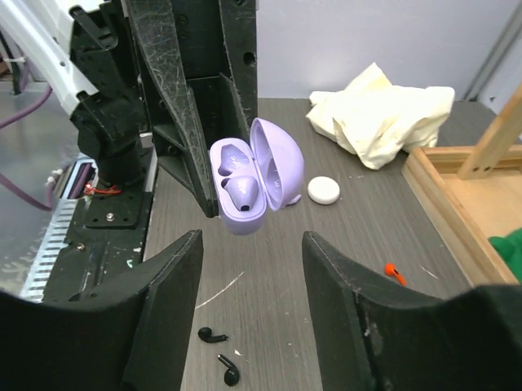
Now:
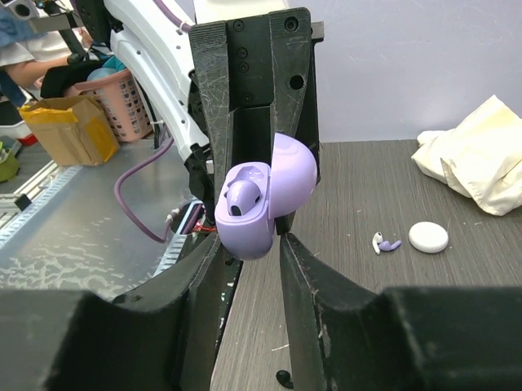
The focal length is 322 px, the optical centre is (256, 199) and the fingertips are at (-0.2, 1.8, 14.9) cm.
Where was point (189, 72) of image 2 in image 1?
[70, 9]
